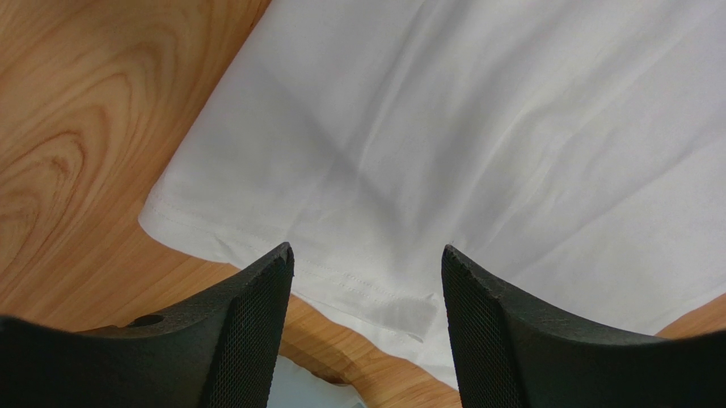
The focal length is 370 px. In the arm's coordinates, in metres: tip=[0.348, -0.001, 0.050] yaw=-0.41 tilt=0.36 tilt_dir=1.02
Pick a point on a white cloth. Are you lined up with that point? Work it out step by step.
White cloth: at (500, 128)
Where the gripper would land: (362, 204)
Offset right in the picture ~ 0.064 m
Offset up in the picture ~ 0.039 m
Picture right, in the arm's axes = (cos(yaw), sin(yaw)) = (cos(-0.41), sin(-0.41)) = (0.917, -0.399)
Picture up, in the arm's axes = (-sin(yaw), cos(yaw)) = (0.399, 0.917)
Move = offset right * picture right + offset up * picture up = 0.064 * (0.917, -0.399) + 0.039 * (0.399, 0.917) = (0.074, 0.010) m
New position = tip + move = (0.348, -0.001) + (0.074, 0.010) = (0.422, 0.009) m
Distance to move = sqrt(0.074**2 + 0.010**2) = 0.075 m
Lined up (within 0.02 m)? 0.075 >= 0.02, so no
